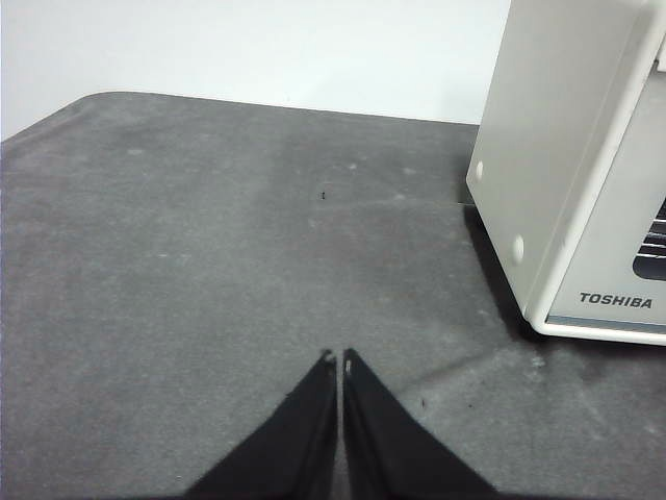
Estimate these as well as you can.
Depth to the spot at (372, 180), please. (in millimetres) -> Around 499 millimetres.
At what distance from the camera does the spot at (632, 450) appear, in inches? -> Around 9.6 inches.
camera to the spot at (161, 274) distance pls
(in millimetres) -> 335 millimetres from the camera.
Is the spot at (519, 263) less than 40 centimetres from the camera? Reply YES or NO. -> YES
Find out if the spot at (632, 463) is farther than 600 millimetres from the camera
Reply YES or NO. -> NO
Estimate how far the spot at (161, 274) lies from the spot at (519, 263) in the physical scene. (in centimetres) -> Just about 24.2 centimetres.
